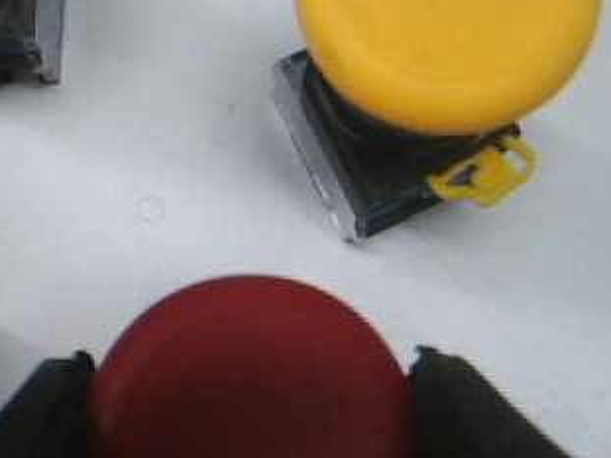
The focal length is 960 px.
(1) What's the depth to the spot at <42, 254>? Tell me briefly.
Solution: 7.3 inches or so.
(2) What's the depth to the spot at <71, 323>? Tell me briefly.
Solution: 7.2 inches or so.
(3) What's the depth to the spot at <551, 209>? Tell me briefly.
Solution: 7.6 inches or so.
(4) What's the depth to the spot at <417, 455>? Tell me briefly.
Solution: 4.6 inches or so.
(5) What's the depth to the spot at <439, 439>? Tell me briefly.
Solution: 4.3 inches or so.
